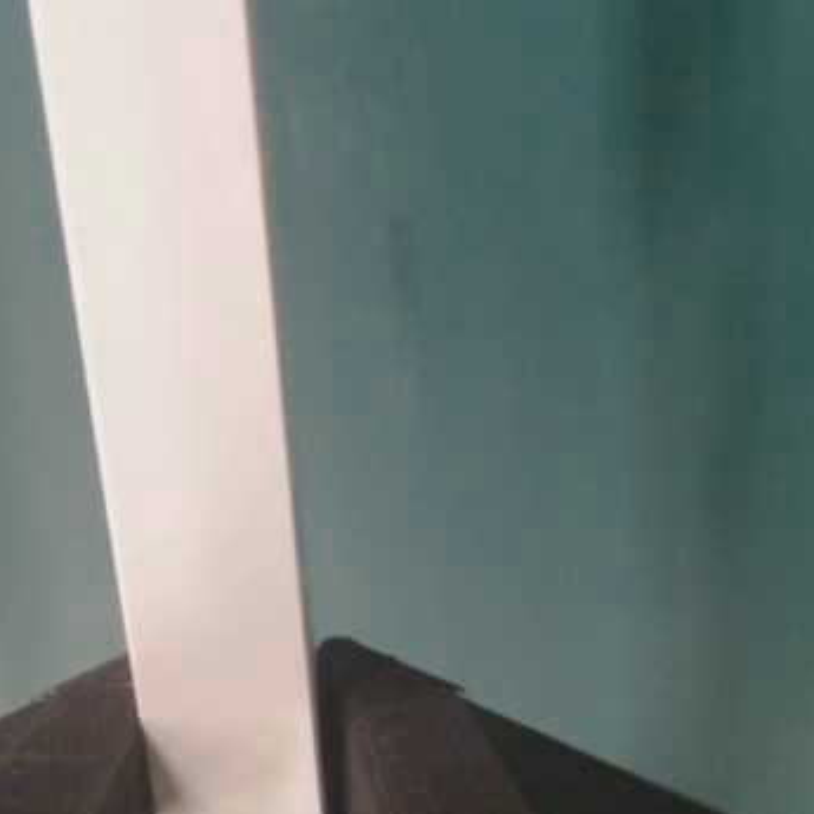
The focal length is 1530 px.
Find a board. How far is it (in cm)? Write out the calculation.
Pixel: (175, 355)
Edges: (115, 561), (295, 540)
Span in the image = √((295 − 115)² + (561 − 540)²) = 181 px
Real span ≈ 1.5 cm
Depth = focal length × real span ÷ span in the image = 1530 × 1.5 ÷ 181 = 12.7 cm
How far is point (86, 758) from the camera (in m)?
0.111
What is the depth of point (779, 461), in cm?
45.4
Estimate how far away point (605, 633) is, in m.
0.479
